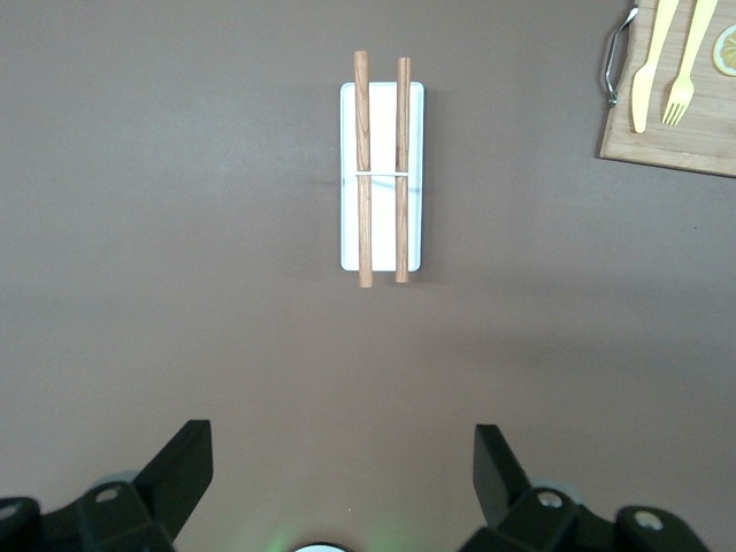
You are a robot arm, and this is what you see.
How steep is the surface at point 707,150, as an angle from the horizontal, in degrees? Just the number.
4
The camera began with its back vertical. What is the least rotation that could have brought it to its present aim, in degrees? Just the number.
80
